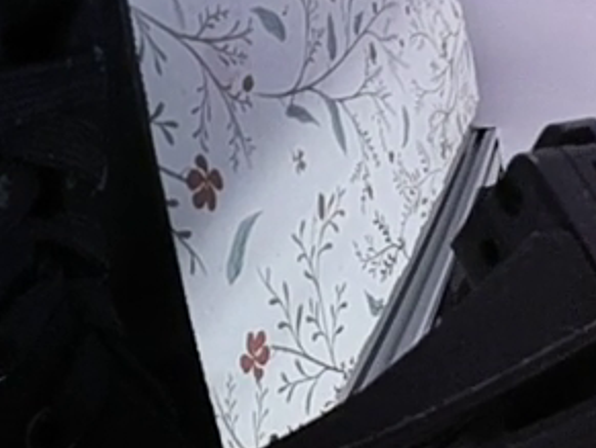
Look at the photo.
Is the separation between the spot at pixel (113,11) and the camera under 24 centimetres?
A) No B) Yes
B)
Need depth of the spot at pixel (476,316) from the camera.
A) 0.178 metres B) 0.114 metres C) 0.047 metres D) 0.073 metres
B)
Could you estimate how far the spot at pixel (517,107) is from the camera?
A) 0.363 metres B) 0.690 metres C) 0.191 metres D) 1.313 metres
B)
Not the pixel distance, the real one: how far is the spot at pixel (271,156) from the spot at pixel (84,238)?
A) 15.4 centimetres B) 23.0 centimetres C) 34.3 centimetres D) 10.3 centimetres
A)
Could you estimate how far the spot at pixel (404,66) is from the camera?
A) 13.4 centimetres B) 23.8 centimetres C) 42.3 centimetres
C)
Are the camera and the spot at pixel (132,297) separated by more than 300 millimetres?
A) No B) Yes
A)
